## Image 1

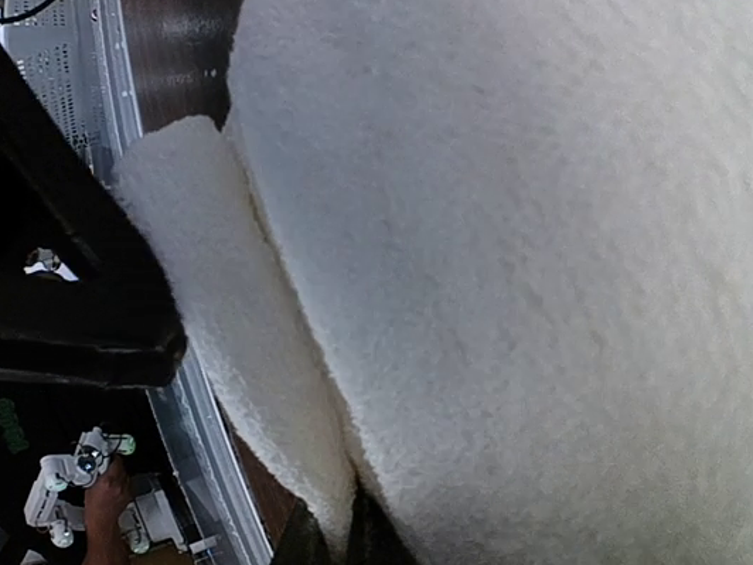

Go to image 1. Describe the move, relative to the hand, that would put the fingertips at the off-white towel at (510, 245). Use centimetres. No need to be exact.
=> The move is 3 centimeters to the right, 6 centimeters up and 0 centimeters forward.
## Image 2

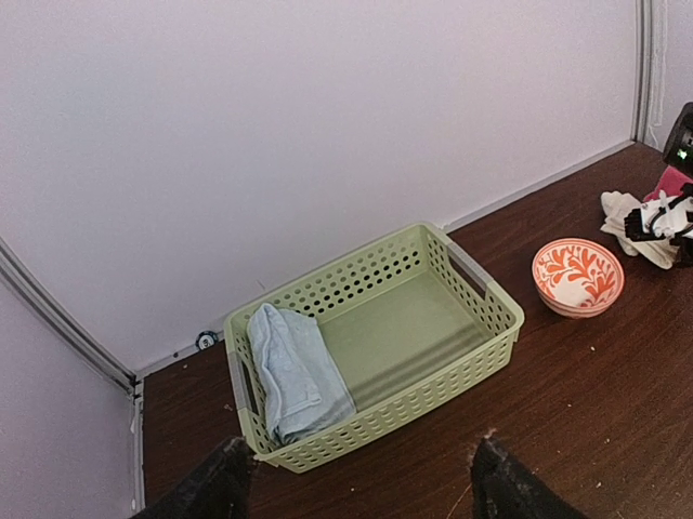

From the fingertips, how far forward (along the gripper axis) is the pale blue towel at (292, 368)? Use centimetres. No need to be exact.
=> Roughly 24 centimeters.
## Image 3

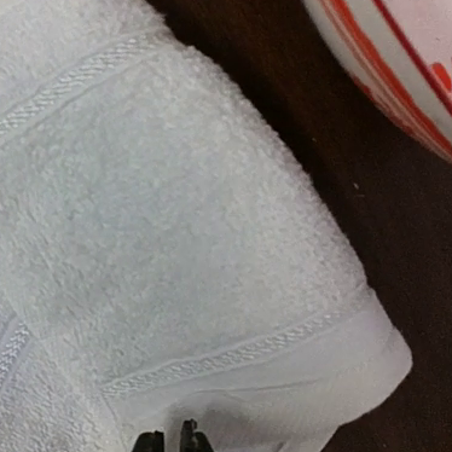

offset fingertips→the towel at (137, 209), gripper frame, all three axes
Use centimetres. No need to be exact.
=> Move 1 centimeter to the left, 6 centimeters up and 2 centimeters forward.
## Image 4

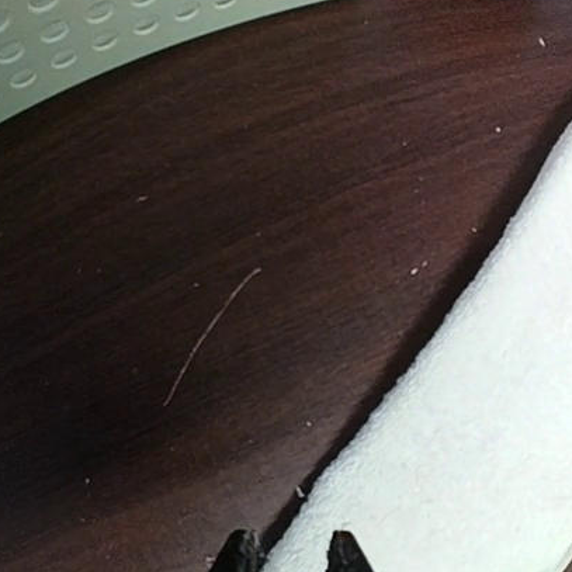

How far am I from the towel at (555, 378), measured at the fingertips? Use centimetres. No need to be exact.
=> approx 14 centimeters
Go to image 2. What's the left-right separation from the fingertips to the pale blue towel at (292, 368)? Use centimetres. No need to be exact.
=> It comes to 7 centimeters to the left.
